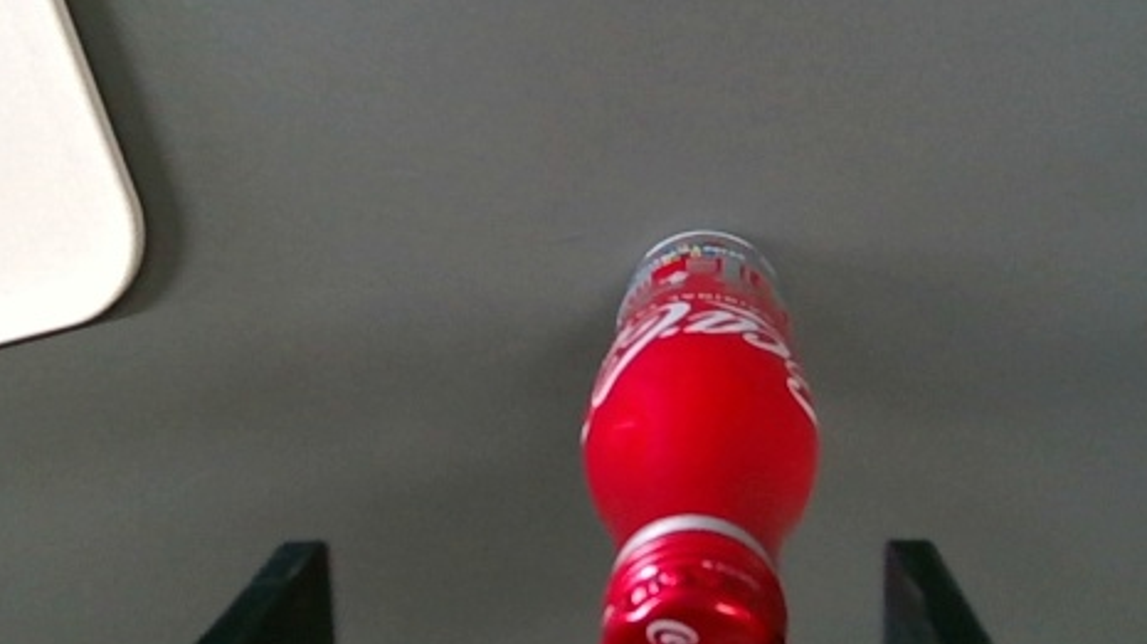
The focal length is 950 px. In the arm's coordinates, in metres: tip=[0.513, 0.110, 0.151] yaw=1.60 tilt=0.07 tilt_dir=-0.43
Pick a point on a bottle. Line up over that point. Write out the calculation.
Bottle: at (699, 440)
Where the gripper would land: (609, 494)
Gap right in the picture ≈ 0.017 m
Gap up in the picture ≈ 0.009 m
Picture right, in the arm's axes = (cos(yaw), sin(yaw)) = (cos(1.60), sin(1.60)) = (-0.029, 1.000)
Picture up, in the arm's axes = (-sin(yaw), cos(yaw)) = (-1.000, -0.029)
Move = gap right × picture right + gap up × picture up = 0.017 × (-0.029, 1.000) + 0.009 × (-1.000, -0.029) = (-0.009, 0.017) m
Target = tip + move = (0.513, 0.110) + (-0.009, 0.017) = (0.504, 0.127) m
Distance to move = √((-0.009)² + 0.017²) = 0.019 m
Lined up to begin with (within 0.02 m)? 0.019 < 0.02, so yes
